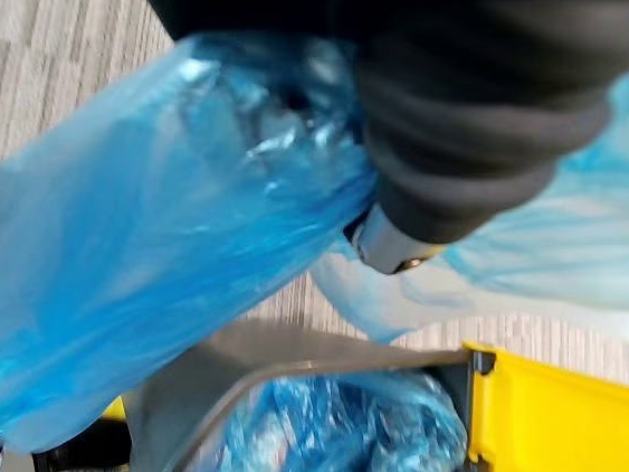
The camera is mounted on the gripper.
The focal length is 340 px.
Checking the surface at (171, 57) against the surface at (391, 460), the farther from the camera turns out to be the surface at (391, 460).
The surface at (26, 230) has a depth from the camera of 10cm.
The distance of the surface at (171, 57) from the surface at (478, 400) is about 37cm.
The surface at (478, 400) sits 33cm from the camera.
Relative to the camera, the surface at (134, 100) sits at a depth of 9cm.
